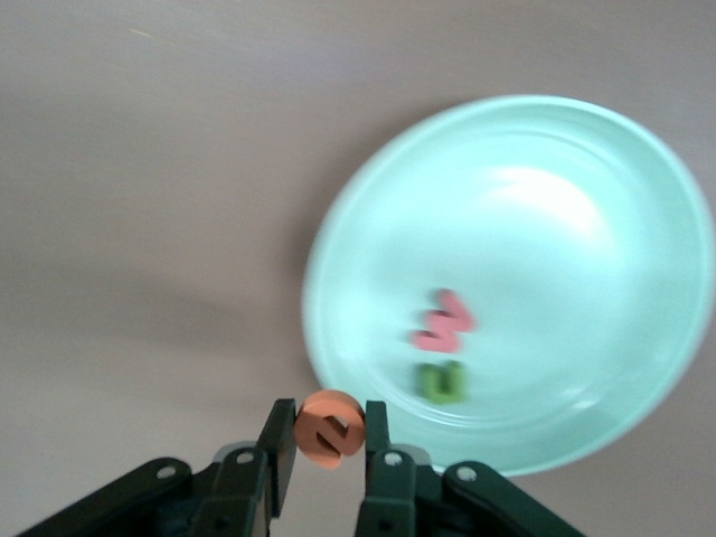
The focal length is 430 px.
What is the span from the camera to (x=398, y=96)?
20.5cm

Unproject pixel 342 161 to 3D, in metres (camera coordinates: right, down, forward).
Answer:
(-0.009, -0.053, 0.213)

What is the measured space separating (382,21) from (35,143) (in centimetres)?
17.3

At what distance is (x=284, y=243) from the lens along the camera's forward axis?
224 millimetres

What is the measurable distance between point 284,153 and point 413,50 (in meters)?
0.077

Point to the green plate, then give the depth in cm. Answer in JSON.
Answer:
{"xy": [582, 168], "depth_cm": 20.9}

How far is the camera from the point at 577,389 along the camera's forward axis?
248 mm

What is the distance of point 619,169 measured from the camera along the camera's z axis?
0.205m

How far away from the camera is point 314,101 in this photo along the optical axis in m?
0.204

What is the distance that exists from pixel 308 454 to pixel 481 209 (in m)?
0.141

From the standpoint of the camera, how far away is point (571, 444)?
0.243 meters

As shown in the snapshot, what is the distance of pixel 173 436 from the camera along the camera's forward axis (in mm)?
256

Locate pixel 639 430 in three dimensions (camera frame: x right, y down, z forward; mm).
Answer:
(174, 100, 268)

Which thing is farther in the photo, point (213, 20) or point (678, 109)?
point (678, 109)

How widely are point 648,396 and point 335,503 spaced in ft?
0.640

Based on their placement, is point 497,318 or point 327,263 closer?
point 327,263

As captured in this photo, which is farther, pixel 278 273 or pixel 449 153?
pixel 278 273

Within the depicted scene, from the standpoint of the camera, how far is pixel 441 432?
0.248 m
